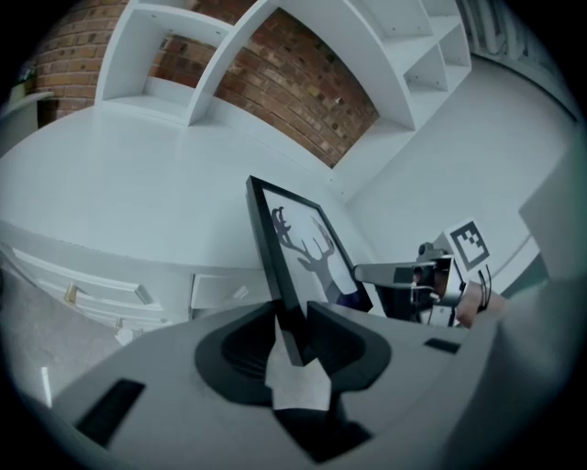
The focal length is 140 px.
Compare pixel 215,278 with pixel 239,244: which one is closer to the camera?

pixel 215,278

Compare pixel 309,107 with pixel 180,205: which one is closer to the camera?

pixel 180,205

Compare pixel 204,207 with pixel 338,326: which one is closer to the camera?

pixel 338,326

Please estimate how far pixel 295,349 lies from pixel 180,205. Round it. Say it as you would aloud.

eighteen centimetres

